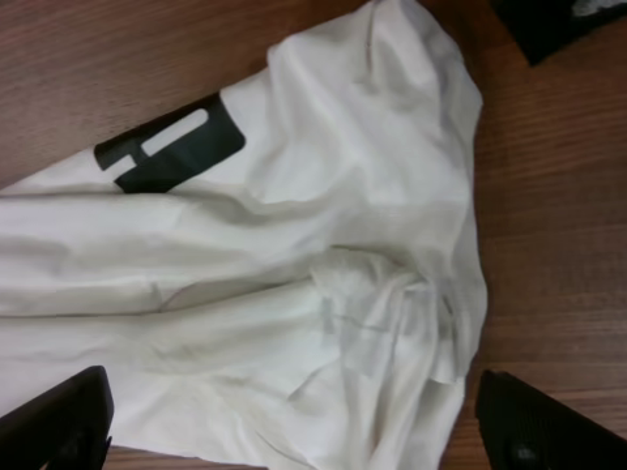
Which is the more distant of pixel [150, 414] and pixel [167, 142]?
pixel [150, 414]
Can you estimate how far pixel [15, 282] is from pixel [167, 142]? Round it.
6 inches
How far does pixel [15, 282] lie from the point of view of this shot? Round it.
11 inches
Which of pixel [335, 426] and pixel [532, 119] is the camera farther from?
pixel [335, 426]
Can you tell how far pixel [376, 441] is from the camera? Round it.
9 inches
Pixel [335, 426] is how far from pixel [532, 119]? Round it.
7 inches
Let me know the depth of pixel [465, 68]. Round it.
7 inches
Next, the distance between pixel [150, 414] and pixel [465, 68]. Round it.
11 inches
